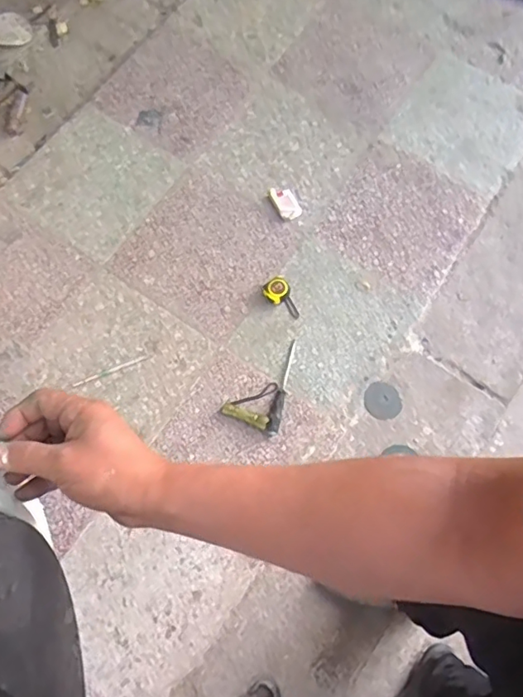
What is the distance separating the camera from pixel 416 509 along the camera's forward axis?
14.42 inches

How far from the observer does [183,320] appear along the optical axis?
1455mm

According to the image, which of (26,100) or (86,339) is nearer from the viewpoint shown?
(86,339)

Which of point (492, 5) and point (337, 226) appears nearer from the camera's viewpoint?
point (337, 226)

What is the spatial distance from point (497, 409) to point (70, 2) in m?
1.817

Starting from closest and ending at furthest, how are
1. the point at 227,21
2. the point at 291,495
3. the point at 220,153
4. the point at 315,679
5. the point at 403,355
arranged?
the point at 291,495, the point at 315,679, the point at 403,355, the point at 220,153, the point at 227,21

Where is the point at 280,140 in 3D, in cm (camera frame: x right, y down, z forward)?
(5.5, -62.0, 162.7)

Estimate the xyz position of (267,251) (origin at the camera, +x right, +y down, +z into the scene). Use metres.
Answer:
(0.017, -0.268, 1.509)

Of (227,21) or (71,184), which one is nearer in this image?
(71,184)

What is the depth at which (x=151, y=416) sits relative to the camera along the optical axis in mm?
1368

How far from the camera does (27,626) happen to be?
1.376ft

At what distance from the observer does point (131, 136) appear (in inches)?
64.34

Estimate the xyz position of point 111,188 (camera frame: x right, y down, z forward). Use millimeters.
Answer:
(-429, -458, 1562)

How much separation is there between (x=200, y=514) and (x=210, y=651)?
984 mm

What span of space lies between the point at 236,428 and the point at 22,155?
1.038 metres

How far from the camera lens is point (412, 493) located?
37.0cm

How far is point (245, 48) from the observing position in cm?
173.7

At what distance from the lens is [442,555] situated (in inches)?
14.09

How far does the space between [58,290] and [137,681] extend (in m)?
0.966

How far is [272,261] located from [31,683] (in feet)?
3.993

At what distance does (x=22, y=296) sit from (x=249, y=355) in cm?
62.7

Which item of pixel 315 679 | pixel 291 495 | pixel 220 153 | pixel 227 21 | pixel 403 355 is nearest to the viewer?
pixel 291 495

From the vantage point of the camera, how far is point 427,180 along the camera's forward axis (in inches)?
62.39
